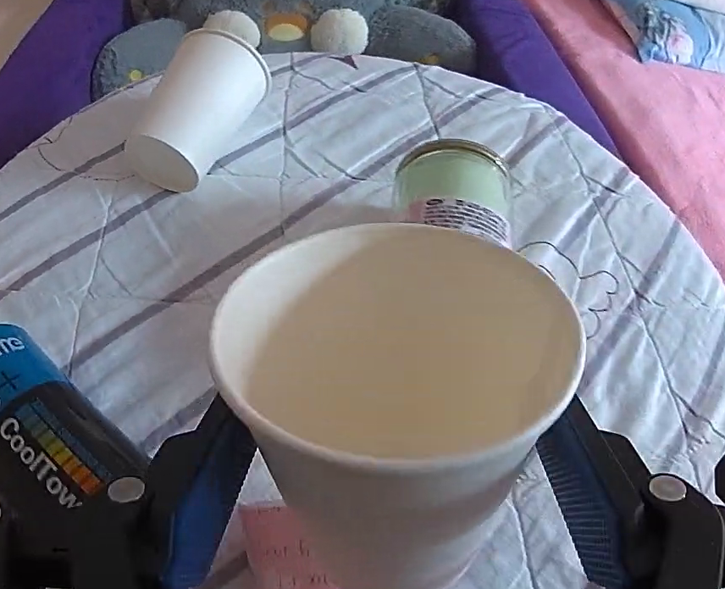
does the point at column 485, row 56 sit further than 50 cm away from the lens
yes

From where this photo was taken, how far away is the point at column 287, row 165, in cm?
33.3 cm

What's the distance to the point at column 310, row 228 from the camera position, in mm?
305 mm

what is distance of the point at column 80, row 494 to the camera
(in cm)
15.3 cm

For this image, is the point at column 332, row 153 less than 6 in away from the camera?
no

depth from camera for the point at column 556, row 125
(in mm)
393 mm

